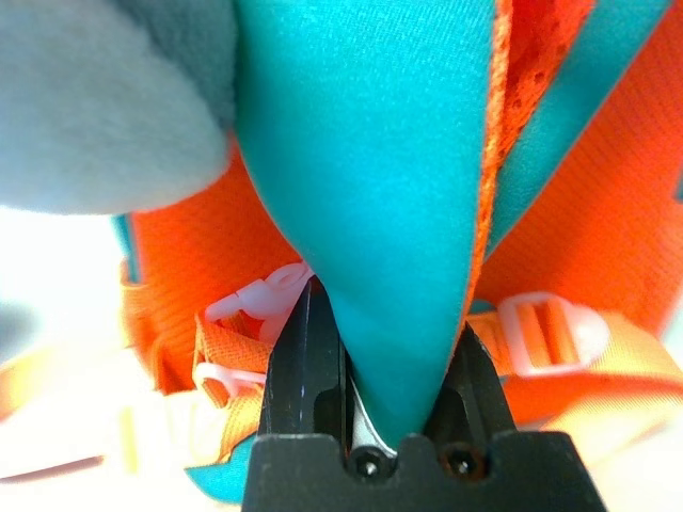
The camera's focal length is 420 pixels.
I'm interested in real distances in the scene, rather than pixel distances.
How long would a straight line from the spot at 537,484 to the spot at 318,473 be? Roughly 3.1 centimeters
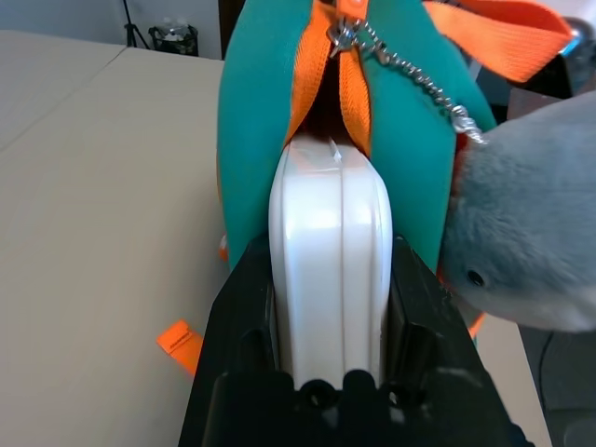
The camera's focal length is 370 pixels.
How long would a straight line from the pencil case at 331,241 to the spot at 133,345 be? Roughly 25.2 centimeters
